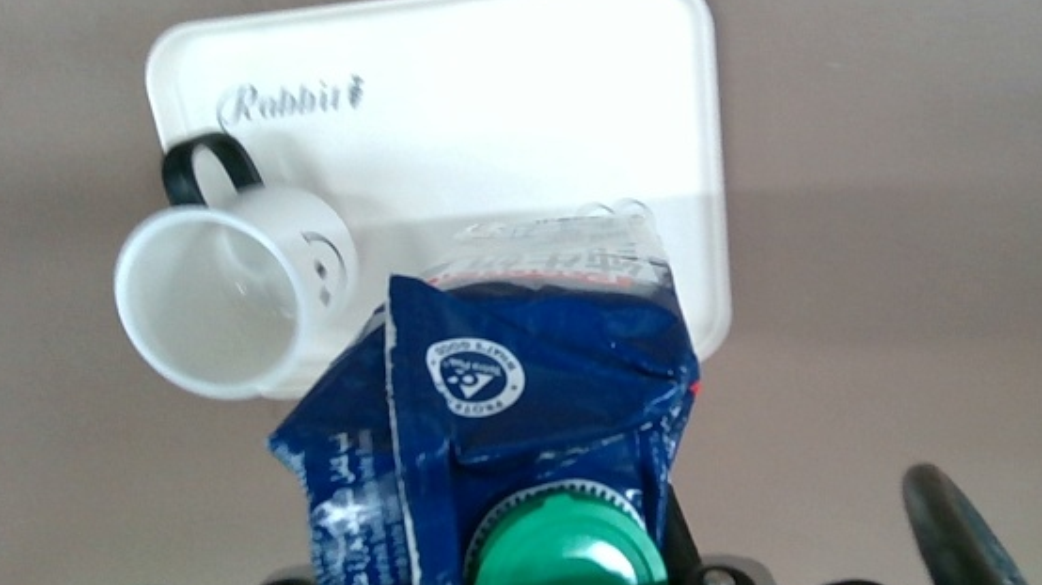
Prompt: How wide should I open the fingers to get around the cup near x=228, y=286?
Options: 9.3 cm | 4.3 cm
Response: 9.3 cm

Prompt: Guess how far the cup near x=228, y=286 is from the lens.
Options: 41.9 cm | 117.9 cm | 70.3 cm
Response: 41.9 cm

